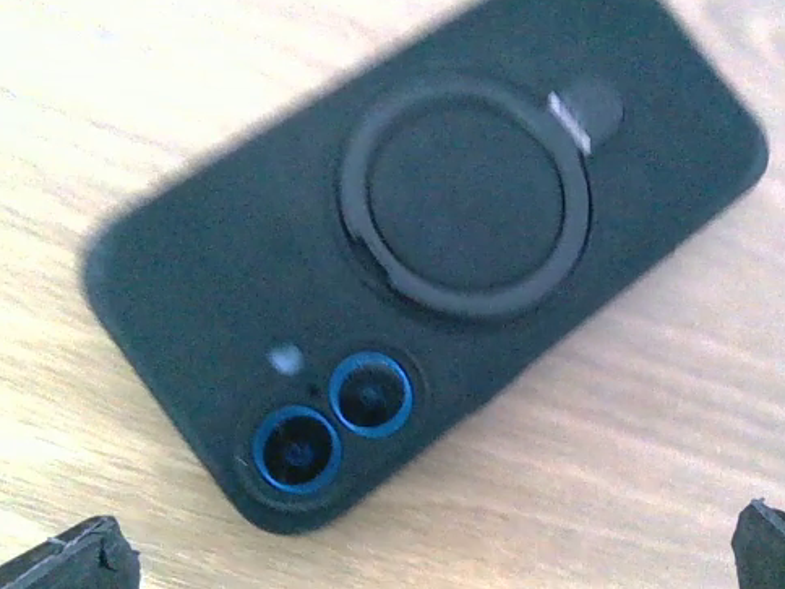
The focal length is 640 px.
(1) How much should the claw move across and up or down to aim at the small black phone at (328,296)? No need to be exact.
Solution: I'd say 0.02 meters left and 0.02 meters up.
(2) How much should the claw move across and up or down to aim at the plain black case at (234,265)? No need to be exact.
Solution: I'd say 0.04 meters left and 0.03 meters up.
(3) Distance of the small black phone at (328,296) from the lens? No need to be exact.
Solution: The small black phone at (328,296) sits about 0.13 meters away.
